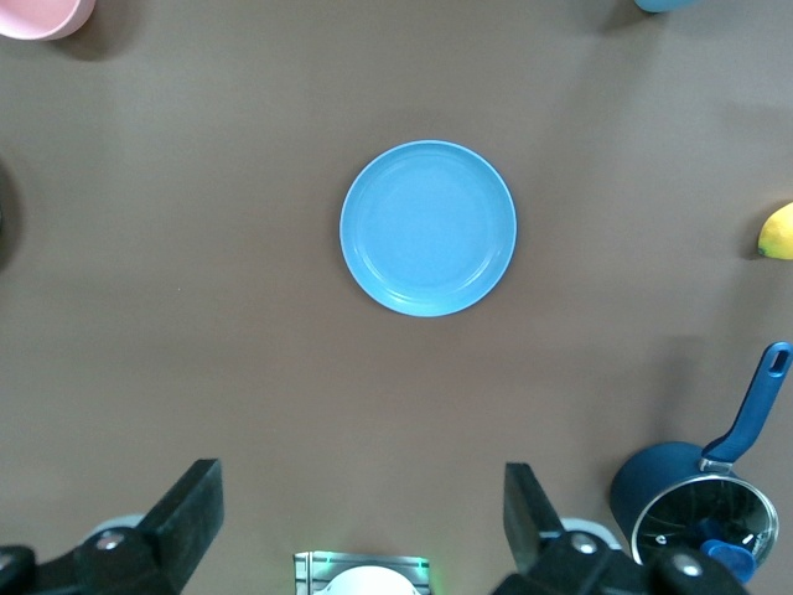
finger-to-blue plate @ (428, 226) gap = 42.1 centimeters.
